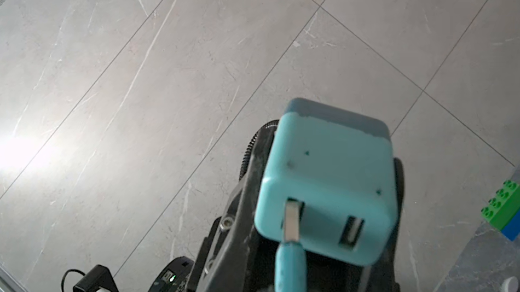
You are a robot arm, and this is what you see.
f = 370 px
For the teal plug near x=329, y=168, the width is 1.5 in.
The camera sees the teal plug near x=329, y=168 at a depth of 4.3 in.
